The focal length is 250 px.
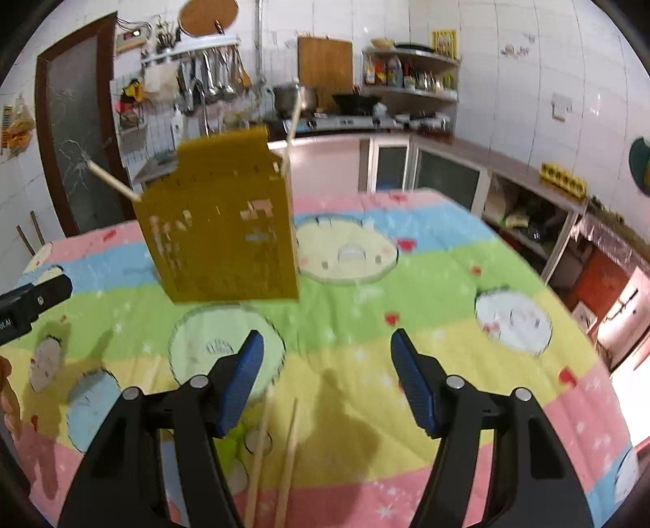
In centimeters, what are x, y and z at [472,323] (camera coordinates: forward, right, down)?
(20.8, 14.2, 5.5)

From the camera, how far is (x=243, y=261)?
0.226 m

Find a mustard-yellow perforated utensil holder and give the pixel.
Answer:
(563, 180)

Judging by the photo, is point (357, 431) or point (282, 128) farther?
point (282, 128)

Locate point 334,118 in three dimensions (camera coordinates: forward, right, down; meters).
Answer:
(1.148, 0.046, -0.776)

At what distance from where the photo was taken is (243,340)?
21.2 centimetres

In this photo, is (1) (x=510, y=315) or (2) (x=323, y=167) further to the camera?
(2) (x=323, y=167)

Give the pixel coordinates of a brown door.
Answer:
(68, 130)

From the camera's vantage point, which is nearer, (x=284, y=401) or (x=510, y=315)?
(x=284, y=401)

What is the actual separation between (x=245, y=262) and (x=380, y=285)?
13.9 centimetres

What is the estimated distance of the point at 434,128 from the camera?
1.467 meters

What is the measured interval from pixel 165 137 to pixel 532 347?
5.703 ft

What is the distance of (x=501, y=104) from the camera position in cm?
111.7

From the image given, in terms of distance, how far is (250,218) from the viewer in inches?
7.98

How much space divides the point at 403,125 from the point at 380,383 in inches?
76.02

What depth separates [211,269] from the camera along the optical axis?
228 mm

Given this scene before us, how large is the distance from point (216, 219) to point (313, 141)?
1022 millimetres

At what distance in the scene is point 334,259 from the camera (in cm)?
29.9

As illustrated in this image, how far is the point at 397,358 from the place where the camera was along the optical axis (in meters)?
0.106
